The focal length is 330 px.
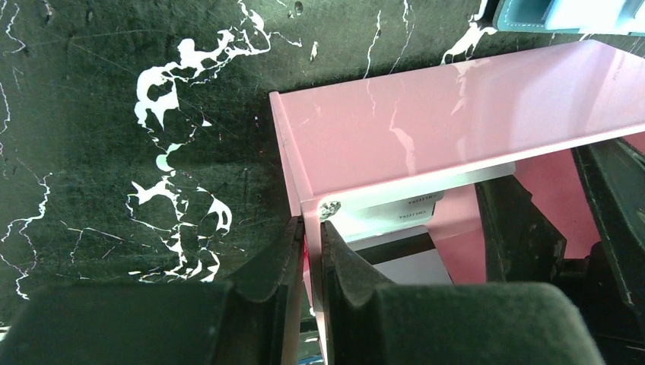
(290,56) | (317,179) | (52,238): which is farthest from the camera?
(52,238)

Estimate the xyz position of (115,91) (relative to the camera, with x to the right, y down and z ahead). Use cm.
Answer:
(-7.7, -3.6, 12.5)

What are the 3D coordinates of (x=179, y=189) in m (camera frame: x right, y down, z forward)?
(-0.068, 0.002, 0.164)

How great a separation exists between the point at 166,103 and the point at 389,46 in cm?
10.0

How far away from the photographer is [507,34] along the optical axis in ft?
0.535

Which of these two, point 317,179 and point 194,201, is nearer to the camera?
point 317,179

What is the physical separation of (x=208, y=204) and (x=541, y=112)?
15.5cm

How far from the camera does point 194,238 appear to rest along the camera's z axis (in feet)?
0.619

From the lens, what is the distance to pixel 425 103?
5.01 inches

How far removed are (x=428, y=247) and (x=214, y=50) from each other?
184 millimetres

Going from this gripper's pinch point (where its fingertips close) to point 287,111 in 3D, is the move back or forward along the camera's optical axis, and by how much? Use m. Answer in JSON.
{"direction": "back", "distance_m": 0.019}

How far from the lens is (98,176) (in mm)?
146

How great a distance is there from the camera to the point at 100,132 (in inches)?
5.25

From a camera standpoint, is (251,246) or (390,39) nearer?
(390,39)

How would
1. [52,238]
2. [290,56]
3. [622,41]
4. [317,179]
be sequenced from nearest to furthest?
1. [317,179]
2. [290,56]
3. [52,238]
4. [622,41]

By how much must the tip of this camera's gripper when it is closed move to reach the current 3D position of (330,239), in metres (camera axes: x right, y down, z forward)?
(0.007, 0.001, -0.038)

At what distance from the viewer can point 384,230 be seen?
8.70 inches

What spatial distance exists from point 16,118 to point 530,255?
0.734ft

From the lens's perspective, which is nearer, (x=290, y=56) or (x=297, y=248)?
(x=297, y=248)

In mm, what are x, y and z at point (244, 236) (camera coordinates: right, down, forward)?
(-44, 31, 201)

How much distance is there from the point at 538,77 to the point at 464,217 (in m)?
0.119

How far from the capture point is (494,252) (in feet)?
0.500

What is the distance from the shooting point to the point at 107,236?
0.169m

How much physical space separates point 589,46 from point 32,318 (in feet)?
0.709

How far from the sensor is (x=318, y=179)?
101 millimetres

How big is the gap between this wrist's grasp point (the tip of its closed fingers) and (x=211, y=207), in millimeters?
62

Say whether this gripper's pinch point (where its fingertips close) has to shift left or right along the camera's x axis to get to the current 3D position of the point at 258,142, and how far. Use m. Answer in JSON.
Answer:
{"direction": "left", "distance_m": 0.026}
